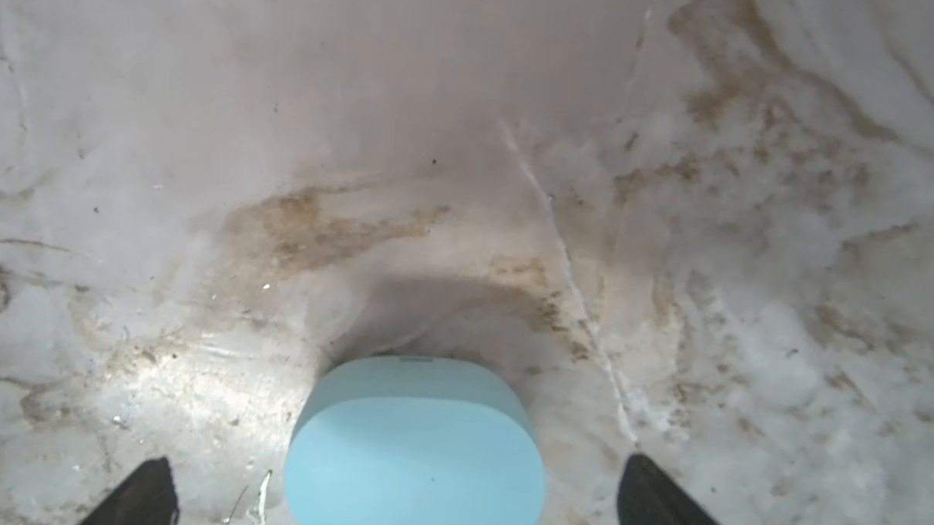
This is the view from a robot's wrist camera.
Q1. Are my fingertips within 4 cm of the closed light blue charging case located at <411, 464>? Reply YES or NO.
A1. YES.

